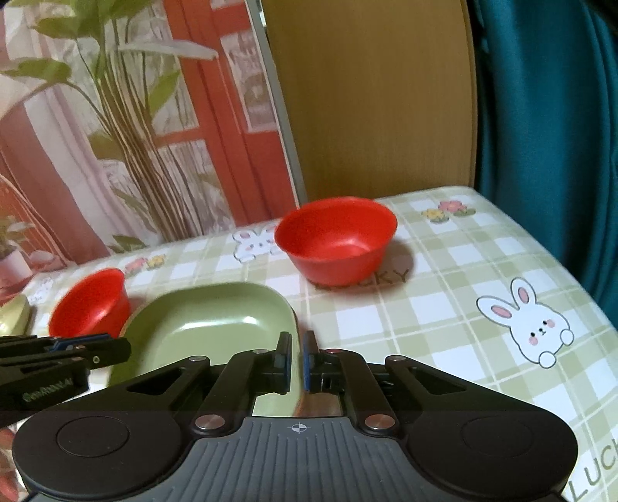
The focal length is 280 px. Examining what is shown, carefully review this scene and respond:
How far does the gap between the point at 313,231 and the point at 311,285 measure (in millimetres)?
66

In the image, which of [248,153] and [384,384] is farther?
[248,153]

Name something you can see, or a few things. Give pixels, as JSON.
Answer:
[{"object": "teal curtain", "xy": [549, 116]}]

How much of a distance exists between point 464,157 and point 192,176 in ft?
1.439

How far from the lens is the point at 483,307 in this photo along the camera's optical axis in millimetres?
216

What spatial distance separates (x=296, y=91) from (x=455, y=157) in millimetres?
272

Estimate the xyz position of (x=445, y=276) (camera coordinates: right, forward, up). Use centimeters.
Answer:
(14.8, 25.7, -0.7)

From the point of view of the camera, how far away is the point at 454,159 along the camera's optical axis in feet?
1.295

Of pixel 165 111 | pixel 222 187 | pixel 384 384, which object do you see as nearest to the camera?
pixel 384 384

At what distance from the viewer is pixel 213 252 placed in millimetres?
384

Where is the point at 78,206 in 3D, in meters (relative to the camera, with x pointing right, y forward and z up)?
(-0.408, 0.424, 0.119)

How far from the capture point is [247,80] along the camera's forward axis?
32.7cm

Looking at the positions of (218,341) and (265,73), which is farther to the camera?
(265,73)

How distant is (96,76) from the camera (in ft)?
0.911

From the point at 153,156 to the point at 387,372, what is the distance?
0.445m

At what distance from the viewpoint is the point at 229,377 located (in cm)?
7.7

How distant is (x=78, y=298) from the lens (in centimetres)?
29.5

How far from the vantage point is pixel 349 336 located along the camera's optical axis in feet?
0.758
